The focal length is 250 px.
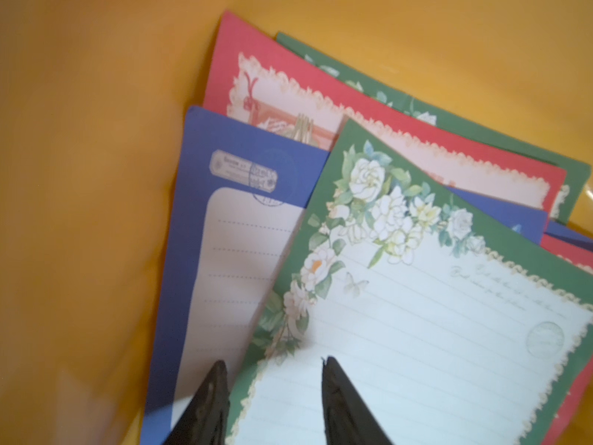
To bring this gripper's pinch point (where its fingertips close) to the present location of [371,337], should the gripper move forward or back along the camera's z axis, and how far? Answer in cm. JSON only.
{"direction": "forward", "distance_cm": 1.9}

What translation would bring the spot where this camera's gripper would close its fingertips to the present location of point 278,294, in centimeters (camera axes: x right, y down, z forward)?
(0.1, -2.5, 0.5)

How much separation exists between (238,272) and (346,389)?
50mm

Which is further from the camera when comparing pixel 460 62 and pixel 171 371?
pixel 460 62

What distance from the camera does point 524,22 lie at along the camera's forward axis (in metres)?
0.117

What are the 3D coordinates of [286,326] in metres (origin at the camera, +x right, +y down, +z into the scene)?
(-0.005, 0.040, 0.102)

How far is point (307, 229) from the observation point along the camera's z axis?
97 millimetres

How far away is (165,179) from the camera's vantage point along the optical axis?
82 millimetres

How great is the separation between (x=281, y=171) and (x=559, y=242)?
146 mm

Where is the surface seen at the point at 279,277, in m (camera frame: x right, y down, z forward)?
(-0.007, 0.021, 0.098)

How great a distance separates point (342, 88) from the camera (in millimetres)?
94

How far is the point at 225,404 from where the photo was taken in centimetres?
8.5

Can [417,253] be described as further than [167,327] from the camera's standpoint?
Yes

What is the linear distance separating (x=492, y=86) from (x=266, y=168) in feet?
0.356

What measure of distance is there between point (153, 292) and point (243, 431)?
0.225 feet

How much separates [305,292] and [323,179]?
0.043m

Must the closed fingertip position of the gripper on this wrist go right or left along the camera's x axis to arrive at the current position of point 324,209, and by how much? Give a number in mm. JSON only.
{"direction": "right", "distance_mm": 19}

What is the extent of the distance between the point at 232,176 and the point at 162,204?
0.084 feet

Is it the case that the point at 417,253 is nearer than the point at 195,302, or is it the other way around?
the point at 195,302

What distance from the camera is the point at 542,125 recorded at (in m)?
0.131

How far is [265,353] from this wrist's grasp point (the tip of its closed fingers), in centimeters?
0.9

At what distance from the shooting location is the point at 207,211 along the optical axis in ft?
0.282

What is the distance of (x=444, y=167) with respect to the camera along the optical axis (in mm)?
113

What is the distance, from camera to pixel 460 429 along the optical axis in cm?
13.5

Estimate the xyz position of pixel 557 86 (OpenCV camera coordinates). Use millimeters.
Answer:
(123, -60, 131)
